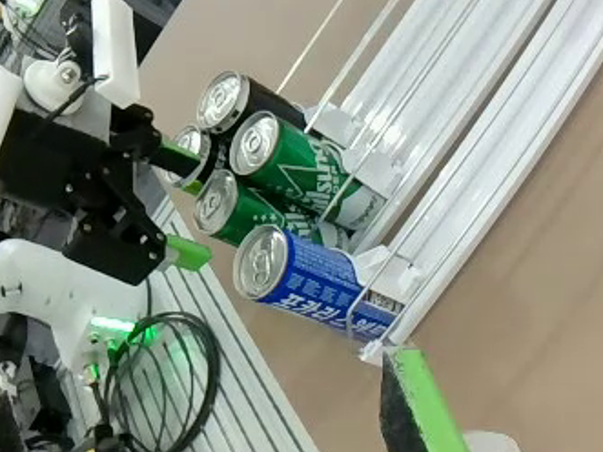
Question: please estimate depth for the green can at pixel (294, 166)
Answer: 48.3 cm.

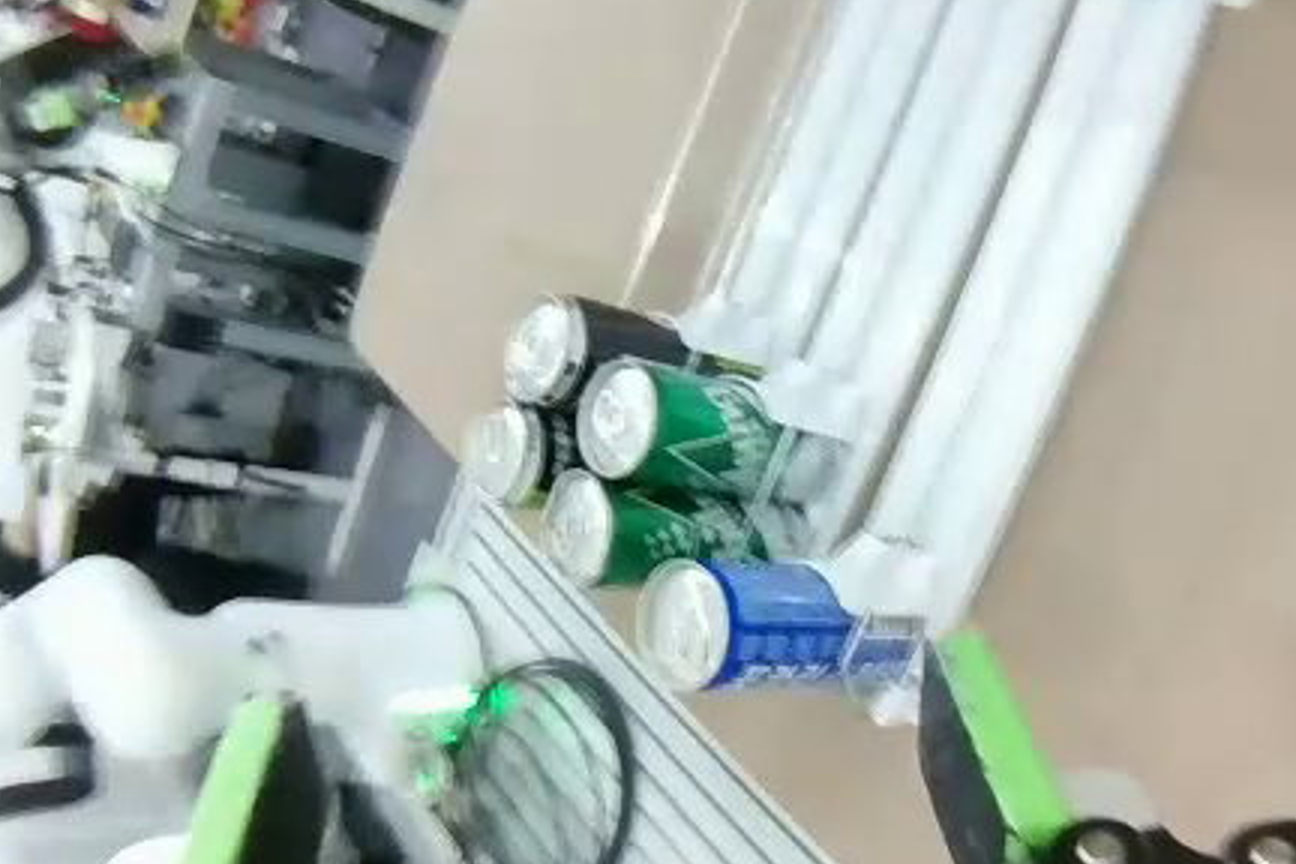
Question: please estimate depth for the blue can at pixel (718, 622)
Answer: 41.1 cm.

